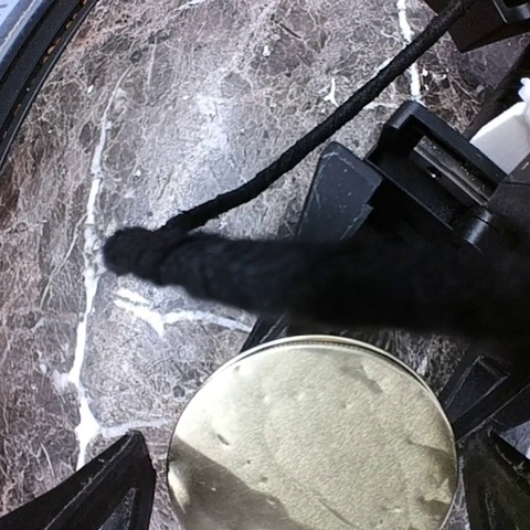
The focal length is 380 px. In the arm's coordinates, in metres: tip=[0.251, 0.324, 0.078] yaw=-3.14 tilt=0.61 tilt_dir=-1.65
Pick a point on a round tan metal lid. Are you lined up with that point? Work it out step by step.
Round tan metal lid: pixel (314, 433)
Going straight down, the gripper lands at: (308, 457)
Offset right in the picture: about 0.002 m
Offset up in the picture: about 0.008 m
Picture right, in the arm's axes = (cos(yaw), sin(yaw)) = (cos(-3.14), sin(-3.14)) = (-1.000, -0.002)
Picture up, in the arm's axes = (-sin(yaw), cos(yaw)) = (0.002, -1.000)
Move = offset right * picture right + offset up * picture up = 0.002 * (-1.000, -0.002) + 0.008 * (0.002, -1.000) = (-0.002, -0.008) m
Goal = tip + move = (0.251, 0.324) + (-0.002, -0.008) = (0.249, 0.316) m
Distance to move = sqrt((-0.002)^2 + (-0.008)^2) = 0.008 m
Lined up (within 0.02 m)? 0.008 < 0.02, so yes
